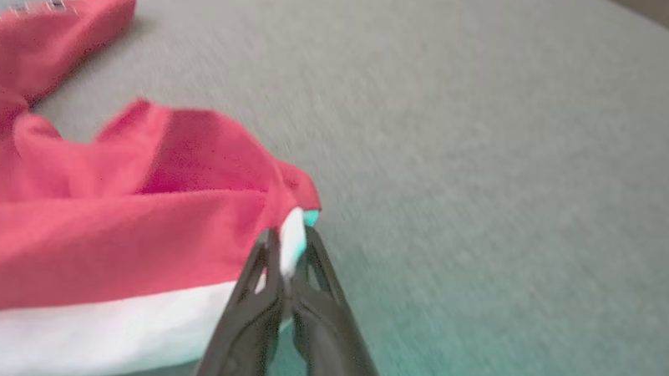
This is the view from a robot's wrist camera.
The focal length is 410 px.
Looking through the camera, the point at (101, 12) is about 229mm away.
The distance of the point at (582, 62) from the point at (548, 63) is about 17mm.
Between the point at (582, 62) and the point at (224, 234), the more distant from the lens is the point at (582, 62).
